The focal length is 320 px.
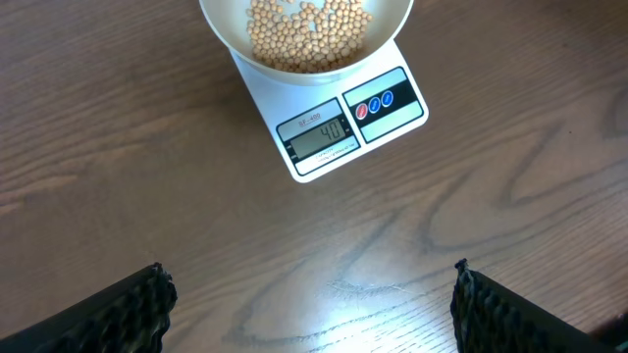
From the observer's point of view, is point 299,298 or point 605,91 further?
point 605,91

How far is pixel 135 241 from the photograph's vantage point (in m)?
0.317

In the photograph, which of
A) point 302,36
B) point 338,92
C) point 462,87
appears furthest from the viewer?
point 462,87

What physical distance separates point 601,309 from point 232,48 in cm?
42.4

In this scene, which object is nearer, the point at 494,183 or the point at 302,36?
the point at 302,36

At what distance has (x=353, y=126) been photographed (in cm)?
31.4

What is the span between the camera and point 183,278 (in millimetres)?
314

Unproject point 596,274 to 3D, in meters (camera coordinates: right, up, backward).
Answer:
(0.285, -0.099, -0.322)

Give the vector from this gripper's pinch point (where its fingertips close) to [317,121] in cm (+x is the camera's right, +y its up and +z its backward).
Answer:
(0.2, 8.8, -21.7)

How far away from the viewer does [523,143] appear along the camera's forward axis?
33.4cm

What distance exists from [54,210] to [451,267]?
1.330 ft

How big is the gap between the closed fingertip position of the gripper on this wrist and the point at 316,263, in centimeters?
22.9

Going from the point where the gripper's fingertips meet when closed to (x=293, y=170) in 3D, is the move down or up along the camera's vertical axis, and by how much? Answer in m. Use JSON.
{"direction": "up", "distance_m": 0.040}

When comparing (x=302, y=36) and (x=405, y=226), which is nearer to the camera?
(x=302, y=36)

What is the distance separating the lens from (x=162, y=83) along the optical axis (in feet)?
1.093

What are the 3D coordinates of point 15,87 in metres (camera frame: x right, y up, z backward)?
(-0.316, 0.093, -0.330)

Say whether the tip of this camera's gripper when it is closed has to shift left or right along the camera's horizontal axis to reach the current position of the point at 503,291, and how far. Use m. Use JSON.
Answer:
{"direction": "right", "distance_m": 0.049}

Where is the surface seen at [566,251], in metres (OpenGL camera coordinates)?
(0.256, -0.077, -0.323)

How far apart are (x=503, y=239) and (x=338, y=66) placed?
241 mm

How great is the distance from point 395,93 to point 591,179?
22.7 cm

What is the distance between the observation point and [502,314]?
0.079 meters

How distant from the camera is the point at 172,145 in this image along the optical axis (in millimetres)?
327

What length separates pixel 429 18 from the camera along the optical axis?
345 millimetres

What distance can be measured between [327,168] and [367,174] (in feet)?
0.146

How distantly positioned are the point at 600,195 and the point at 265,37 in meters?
0.376

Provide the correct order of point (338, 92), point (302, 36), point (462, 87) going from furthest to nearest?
point (462, 87) > point (338, 92) > point (302, 36)

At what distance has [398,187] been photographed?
32.7 centimetres
